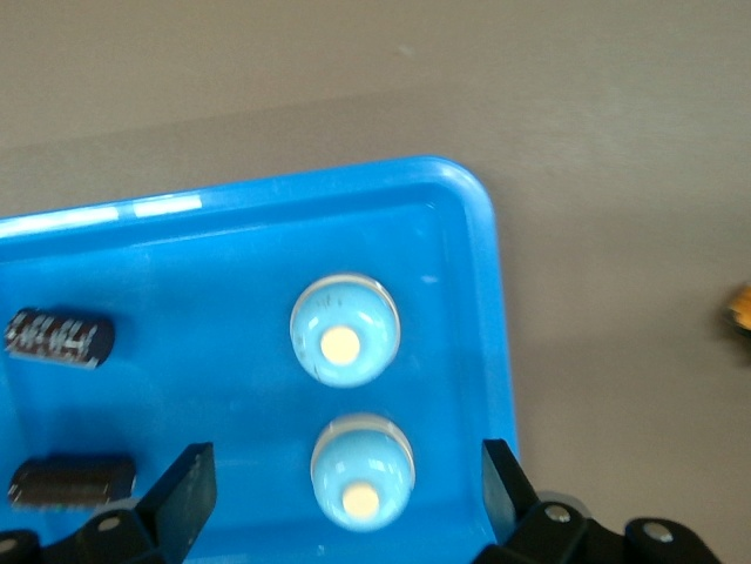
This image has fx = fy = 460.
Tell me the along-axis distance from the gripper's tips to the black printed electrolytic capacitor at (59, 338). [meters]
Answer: 0.094
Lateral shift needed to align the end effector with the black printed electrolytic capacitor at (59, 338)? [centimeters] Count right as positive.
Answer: -16.8
